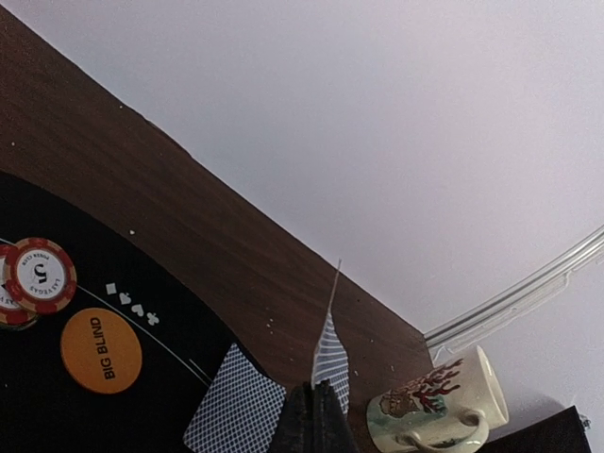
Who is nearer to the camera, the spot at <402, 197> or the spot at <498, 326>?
The spot at <402, 197> is closest.
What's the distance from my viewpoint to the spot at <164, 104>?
281 mm or so.
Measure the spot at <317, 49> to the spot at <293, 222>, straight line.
My estimate is 211 mm.
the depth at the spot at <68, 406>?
I'd estimate 107 mm.
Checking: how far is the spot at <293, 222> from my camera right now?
I'd say 403 mm.
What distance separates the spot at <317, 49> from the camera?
I'd say 271 mm.
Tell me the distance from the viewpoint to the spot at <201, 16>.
About 233 mm from the camera.
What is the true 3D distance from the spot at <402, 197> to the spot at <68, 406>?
I'd say 402 mm.
